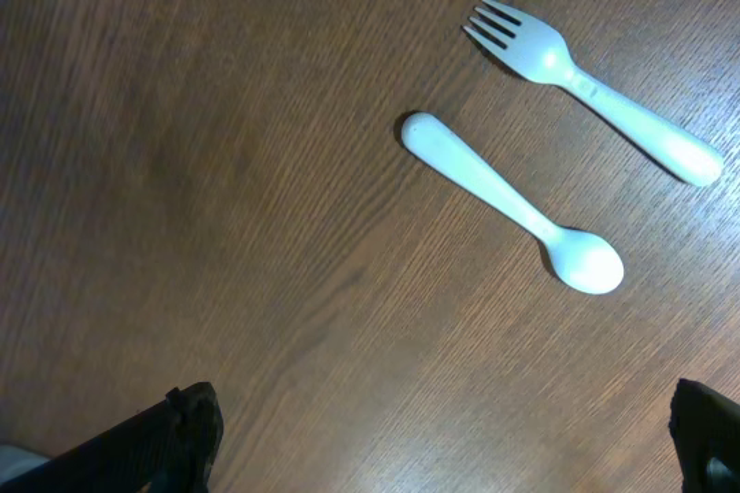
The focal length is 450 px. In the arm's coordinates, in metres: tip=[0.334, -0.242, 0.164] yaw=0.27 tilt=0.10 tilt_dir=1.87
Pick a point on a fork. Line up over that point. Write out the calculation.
Fork: pixel (531, 49)
Spot straight below the gripper: (437, 207)
Gap right in the picture ≈ 0.046 m
Gap up in the picture ≈ 0.084 m
Picture right, in the arm's axes = (cos(yaw), sin(yaw)) = (cos(0.27), sin(0.27)) = (0.964, 0.267)
Picture up, in the arm's axes = (-sin(yaw), cos(yaw)) = (-0.267, 0.964)
Move = gap right · picture right + gap up · picture up = 0.046 · (0.964, 0.267) + 0.084 · (-0.267, 0.964) = (0.022, 0.093) m
Goal = tip + move = (0.334, -0.242) + (0.022, 0.093) = (0.356, -0.149) m
Distance to move = √(0.022² + 0.093²) = 0.096 m
Lined up before the move (within 0.02 m)? 0.096 ≥ 0.02, so no
